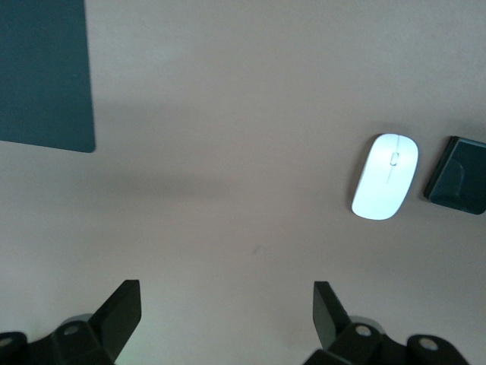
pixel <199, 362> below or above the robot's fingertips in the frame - Below.
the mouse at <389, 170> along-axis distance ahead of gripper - 189 mm.
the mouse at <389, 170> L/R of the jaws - Right.
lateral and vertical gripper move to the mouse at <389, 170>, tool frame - Right 180 mm / up 64 mm.
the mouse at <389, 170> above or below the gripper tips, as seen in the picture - Above.
